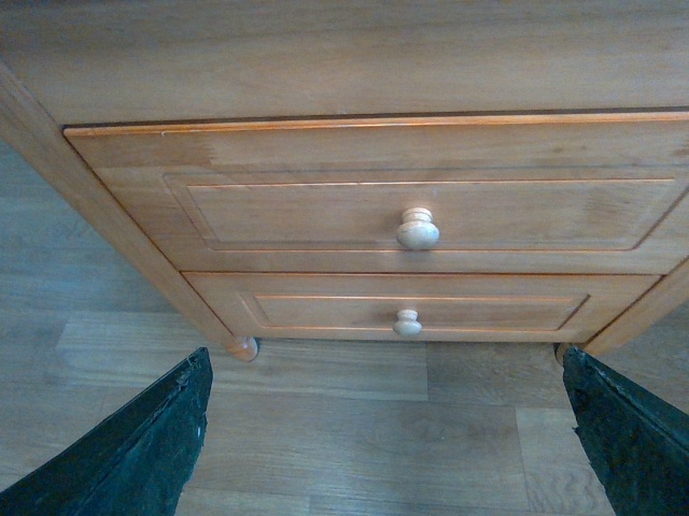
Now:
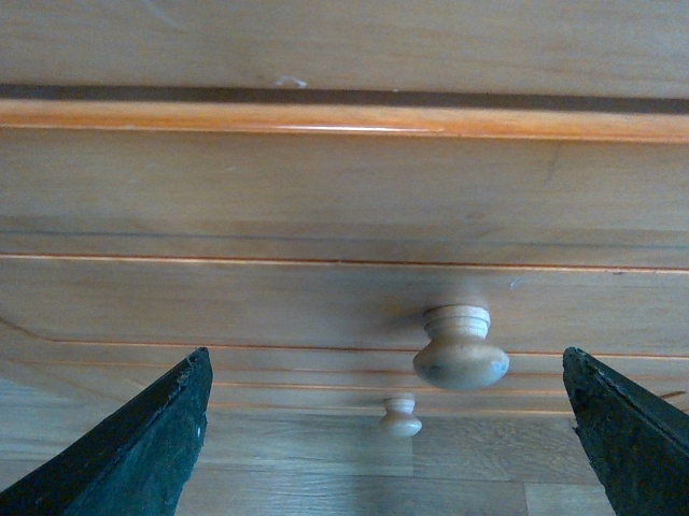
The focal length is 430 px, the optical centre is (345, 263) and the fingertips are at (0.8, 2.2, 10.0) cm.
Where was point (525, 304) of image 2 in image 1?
[445, 206]
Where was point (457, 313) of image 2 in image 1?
[414, 210]
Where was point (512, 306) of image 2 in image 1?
[439, 207]
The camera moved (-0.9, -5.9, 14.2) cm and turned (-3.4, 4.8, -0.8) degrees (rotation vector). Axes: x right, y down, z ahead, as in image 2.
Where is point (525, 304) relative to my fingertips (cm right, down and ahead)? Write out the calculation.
Match in image 1: (445, 206)
Lens distortion: small
With the camera's turn undone = (445, 206) rotated by (3.4, -4.8, 0.8) degrees = (409, 182)
Shift in y = 182 - 304 = -122 px
Pixels from centre = 182 - 263 = -81 px
Depth = (focal length · move down - pixels from centre · move ahead) / shift = (430 · (-5.9) - (-81) · 14.2) / (-122) = (-2537 - (-1150.2)) / (-122) = -1386.8 / (-122) = 11.4 cm
Right of the camera = (x - centre x) · depth / focal length = (525 - 345) · 11.4 / 430 = 4.8 cm
Down from the camera = (y - centre y) · depth / focal length = (304 - 263) · 11.4 / 430 = 1.1 cm
From the fingertips = (right, down, depth) - fingertips = (4.8, 1.1, 11.4) - (0.8, 2.2, 10.0) = (4.0, -1.1, 1.4) cm
Between the fingers? no
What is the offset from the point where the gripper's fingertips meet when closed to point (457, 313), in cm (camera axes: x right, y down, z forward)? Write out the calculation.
Match in image 1: (414, 210)
Lens distortion: small
With the camera's turn undone = (414, 210) rotated by (3.4, -4.8, 0.8) degrees = (379, 185)
Shift in y = 185 - 313 = -128 px
Pixels from centre = 185 - 263 = -78 px
Depth = (focal length · move down - pixels from centre · move ahead) / shift = (430 · (-5.9) - (-78) · 14.2) / (-128) = (-2537 - (-1107.6)) / (-128) = -1429.4 / (-128) = 11.2 cm
Right of the camera = (x - centre x) · depth / focal length = (457 - 345) · 11.2 / 430 = 2.9 cm
Down from the camera = (y - centre y) · depth / focal length = (313 - 263) · 11.2 / 430 = 1.3 cm
From the fingertips = (right, down, depth) - fingertips = (2.9, 1.3, 11.2) - (0.8, 2.2, 10.0) = (2.1, -0.9, 1.2) cm
Between the fingers? maybe
